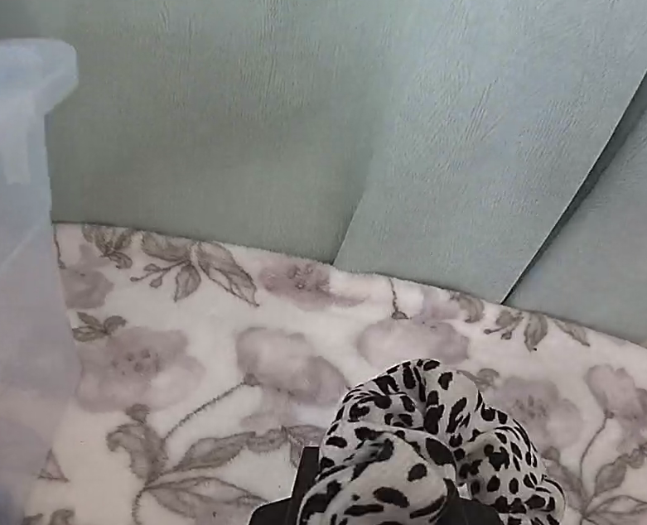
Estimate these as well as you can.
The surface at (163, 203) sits 30 cm from the camera.
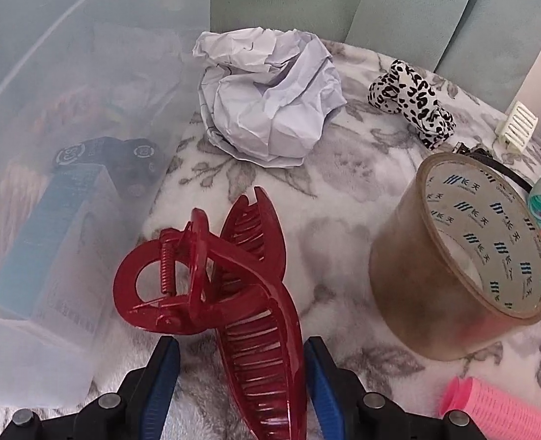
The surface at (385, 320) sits 13 cm from the camera.
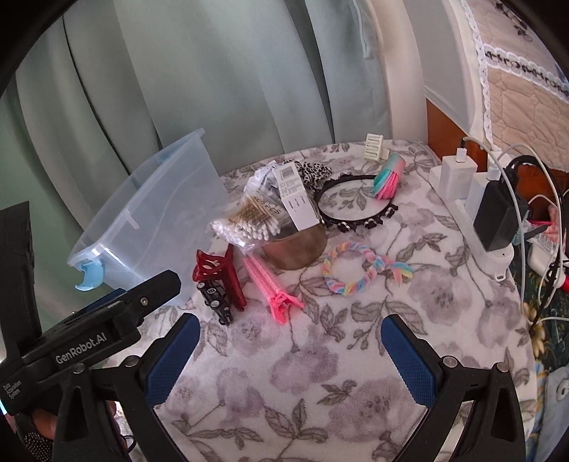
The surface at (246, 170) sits 50 cm from the camera.
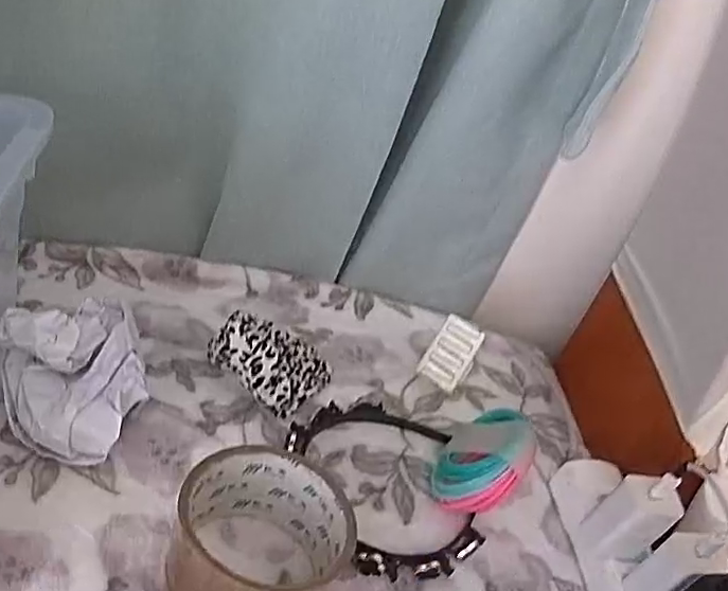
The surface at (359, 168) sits 46 cm from the camera.
